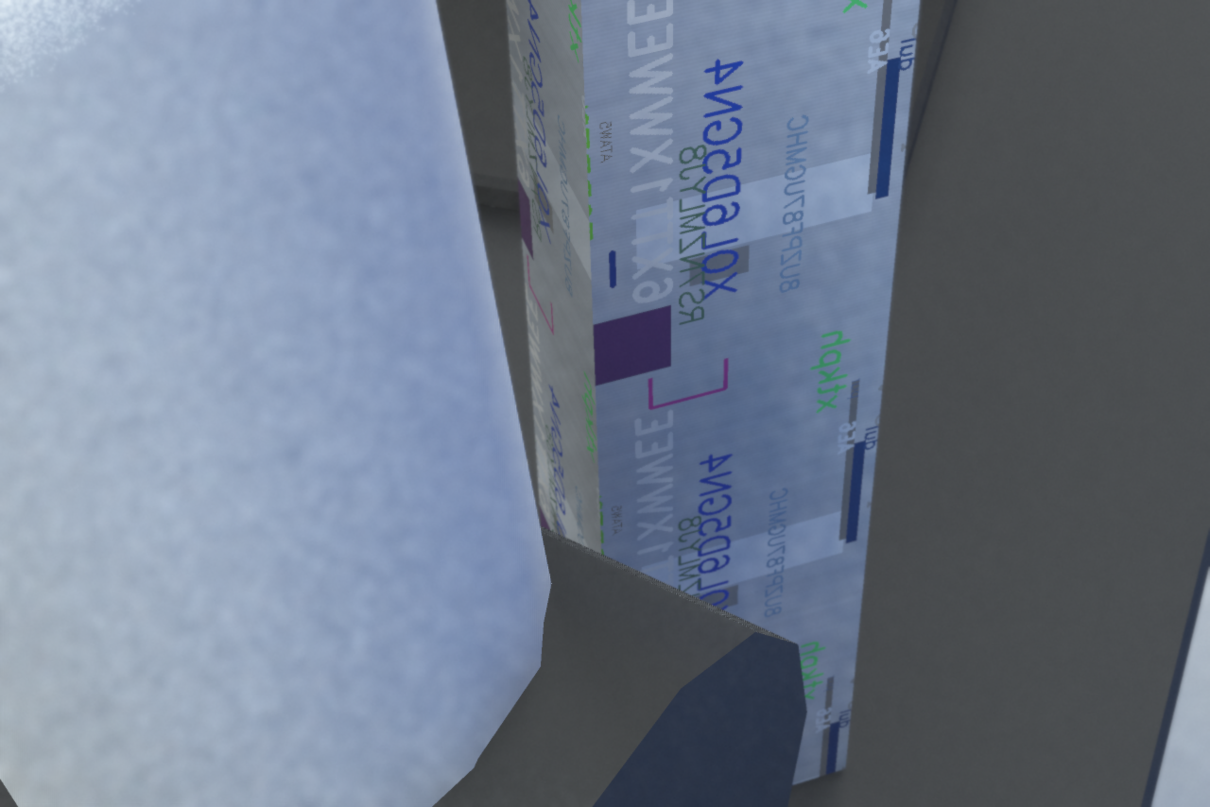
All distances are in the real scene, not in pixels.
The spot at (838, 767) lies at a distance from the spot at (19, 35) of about 29.9 centimeters.
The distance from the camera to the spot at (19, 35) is 13.9 centimeters.
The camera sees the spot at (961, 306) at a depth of 50.5 centimeters.
